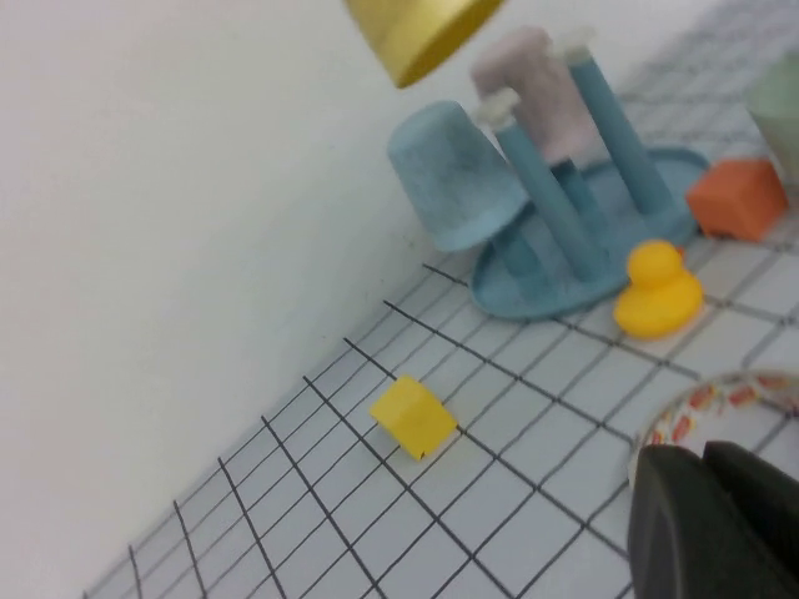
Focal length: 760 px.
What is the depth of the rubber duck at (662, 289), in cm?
42.5
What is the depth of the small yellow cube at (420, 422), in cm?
47.6
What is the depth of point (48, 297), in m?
0.566
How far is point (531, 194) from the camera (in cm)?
48.5
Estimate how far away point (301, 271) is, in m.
0.652
